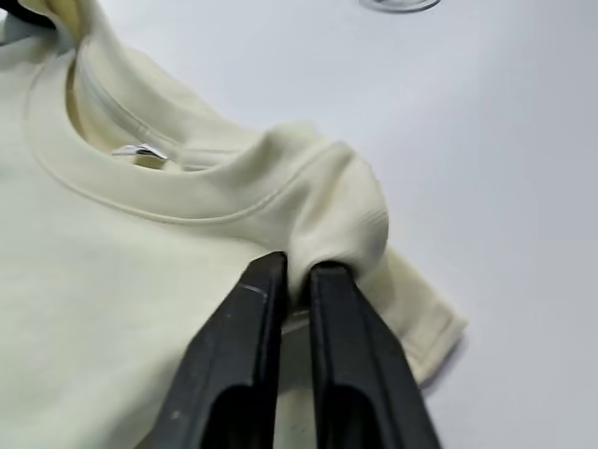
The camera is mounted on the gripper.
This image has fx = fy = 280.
* **camera range to point column 306, row 160:** 9.8 centimeters
* **camera range to point column 279, row 287:** 7.4 centimeters
* **camera range to point column 346, row 227:** 8.6 centimeters
* **camera range to point column 452, row 309:** 9.4 centimeters
* **camera range to point column 269, row 183:** 10.3 centimeters
* **camera range to point column 121, row 61:** 15.8 centimeters
* **sensor-to-point column 191, row 96 distance:** 14.7 centimeters
* **estimated 3D distance, point column 269, row 183 to point column 279, row 287:** 4.4 centimeters
